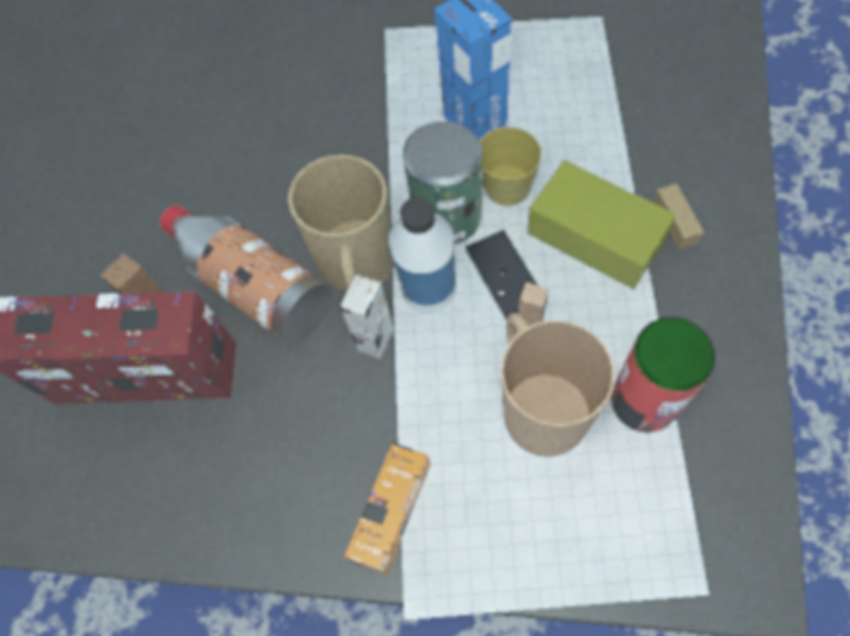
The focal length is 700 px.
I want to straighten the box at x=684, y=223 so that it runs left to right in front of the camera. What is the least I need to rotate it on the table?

72°

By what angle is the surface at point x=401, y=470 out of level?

0°

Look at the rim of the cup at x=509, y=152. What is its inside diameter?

0.064 m

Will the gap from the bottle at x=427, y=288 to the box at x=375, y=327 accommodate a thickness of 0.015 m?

yes

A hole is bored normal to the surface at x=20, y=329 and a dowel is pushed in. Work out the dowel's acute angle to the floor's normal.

0°

